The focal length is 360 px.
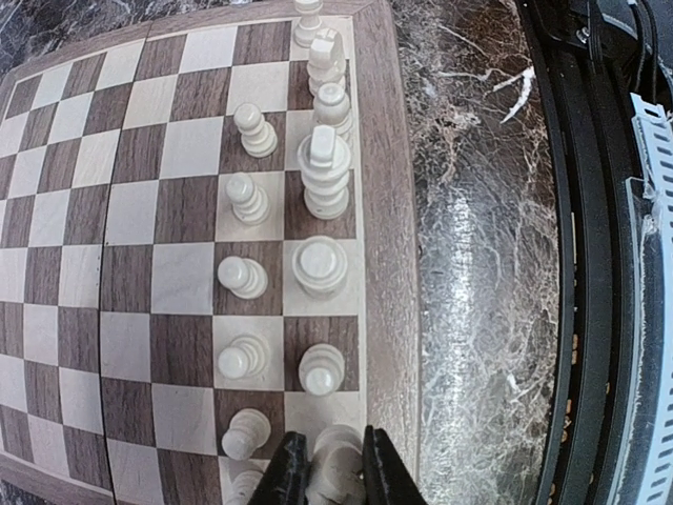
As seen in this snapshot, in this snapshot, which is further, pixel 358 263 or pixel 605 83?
pixel 605 83

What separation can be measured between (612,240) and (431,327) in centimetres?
12.5

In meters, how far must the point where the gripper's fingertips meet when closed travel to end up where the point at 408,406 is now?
0.052

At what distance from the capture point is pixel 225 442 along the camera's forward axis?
109 millimetres

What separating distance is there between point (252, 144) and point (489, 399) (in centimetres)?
16.2

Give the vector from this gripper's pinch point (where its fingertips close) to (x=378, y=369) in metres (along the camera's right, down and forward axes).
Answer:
(0.018, -0.008, 0.045)

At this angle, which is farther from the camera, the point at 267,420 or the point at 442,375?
the point at 442,375

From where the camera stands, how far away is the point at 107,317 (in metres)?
0.143

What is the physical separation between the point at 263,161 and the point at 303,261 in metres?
0.073

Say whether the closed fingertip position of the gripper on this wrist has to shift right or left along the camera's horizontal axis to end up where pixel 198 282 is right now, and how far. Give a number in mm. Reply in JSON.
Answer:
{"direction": "left", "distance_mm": 57}

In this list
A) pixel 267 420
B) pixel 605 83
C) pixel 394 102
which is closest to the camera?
pixel 267 420

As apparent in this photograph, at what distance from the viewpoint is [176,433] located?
0.134m

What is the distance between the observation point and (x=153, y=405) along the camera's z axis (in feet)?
0.447

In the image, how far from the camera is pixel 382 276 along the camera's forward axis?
14.4 cm

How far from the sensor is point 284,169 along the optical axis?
152mm

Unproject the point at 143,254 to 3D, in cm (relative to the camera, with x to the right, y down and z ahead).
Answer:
(-8.2, 0.0, 14.7)

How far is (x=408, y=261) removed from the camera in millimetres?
144

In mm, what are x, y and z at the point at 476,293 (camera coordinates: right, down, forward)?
(73, 19, 165)

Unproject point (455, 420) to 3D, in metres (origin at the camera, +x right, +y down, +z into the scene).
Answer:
(0.062, 0.081, 0.155)

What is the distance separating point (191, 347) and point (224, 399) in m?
0.025

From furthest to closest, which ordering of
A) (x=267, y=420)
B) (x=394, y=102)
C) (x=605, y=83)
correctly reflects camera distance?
1. (x=605, y=83)
2. (x=394, y=102)
3. (x=267, y=420)

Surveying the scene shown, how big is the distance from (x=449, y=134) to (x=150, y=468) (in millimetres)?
223

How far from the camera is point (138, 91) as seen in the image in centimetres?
16.3

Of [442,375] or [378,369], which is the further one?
[442,375]

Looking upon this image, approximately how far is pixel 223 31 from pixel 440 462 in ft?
0.828

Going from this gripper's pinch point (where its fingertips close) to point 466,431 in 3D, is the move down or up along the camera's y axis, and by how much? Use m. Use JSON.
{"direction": "down", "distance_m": 0.033}

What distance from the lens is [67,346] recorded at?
0.141 meters
